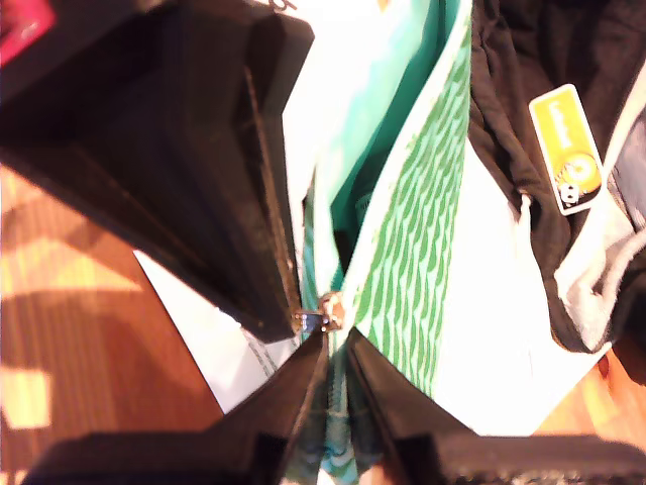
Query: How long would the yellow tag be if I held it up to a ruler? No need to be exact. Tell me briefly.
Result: Roughly 100mm.
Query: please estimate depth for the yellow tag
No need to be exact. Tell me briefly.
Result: The camera is 363mm from the yellow tag.
